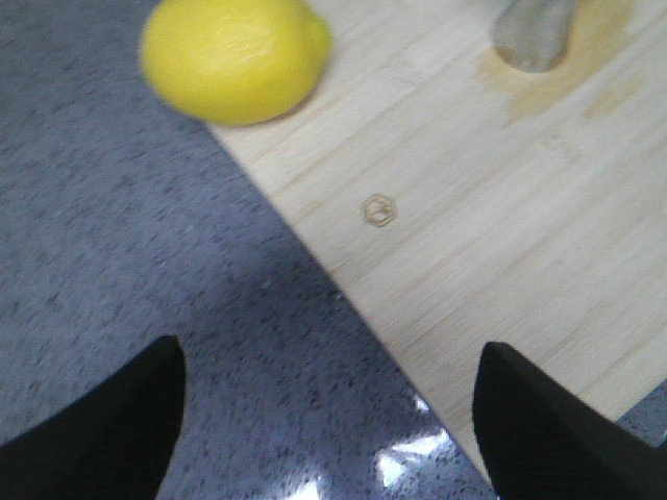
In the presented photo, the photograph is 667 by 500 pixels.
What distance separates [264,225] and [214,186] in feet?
0.117

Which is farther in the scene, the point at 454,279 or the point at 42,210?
the point at 42,210

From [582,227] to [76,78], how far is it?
286 mm

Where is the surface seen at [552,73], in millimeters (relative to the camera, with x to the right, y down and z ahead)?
(113, -81, 268)

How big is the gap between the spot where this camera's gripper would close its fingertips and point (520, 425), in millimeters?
41

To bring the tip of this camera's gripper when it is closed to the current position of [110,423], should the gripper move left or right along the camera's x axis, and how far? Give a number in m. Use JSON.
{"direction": "left", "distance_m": 0.033}

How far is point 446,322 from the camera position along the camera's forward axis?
0.242 meters

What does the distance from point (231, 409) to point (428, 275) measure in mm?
116

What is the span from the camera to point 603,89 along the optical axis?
0.267m

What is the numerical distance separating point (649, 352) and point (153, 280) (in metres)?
0.242

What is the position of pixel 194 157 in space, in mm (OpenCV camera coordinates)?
(-77, -39, 285)

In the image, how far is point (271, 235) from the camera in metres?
0.273

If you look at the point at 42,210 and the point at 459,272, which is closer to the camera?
the point at 459,272

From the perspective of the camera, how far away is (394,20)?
0.281m

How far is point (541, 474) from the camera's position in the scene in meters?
0.086

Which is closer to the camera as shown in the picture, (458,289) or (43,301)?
(458,289)

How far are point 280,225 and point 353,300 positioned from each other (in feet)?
0.195

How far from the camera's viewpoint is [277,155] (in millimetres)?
263

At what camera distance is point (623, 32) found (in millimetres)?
273

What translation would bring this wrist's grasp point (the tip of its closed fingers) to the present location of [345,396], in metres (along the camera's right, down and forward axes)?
(0.006, 0.049, 0.136)

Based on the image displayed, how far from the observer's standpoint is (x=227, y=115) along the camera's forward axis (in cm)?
23.5

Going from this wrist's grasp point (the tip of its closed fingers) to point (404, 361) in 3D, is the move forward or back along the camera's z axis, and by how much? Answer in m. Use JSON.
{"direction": "forward", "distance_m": 0.122}

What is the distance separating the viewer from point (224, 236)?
27.3cm

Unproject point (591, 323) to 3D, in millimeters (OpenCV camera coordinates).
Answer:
(119, 44, 240)

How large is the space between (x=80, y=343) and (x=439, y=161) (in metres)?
0.203
